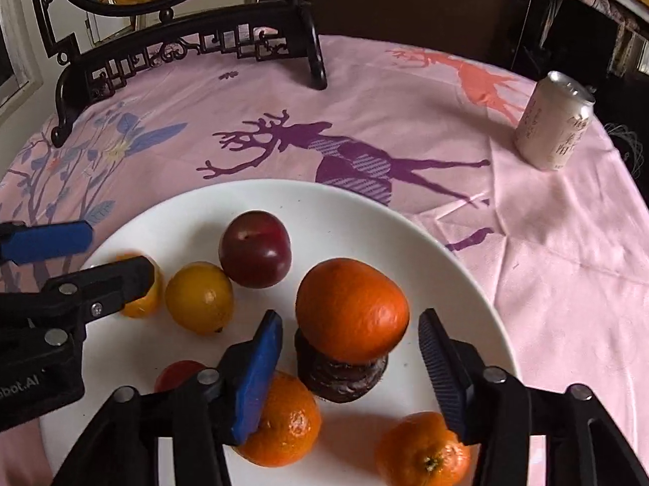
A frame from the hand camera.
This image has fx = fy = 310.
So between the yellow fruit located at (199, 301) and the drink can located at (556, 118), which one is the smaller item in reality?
yellow fruit

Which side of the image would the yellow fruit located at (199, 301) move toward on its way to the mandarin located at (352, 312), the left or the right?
right

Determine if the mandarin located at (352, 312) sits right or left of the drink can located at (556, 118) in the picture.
left

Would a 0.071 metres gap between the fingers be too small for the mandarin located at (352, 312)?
no

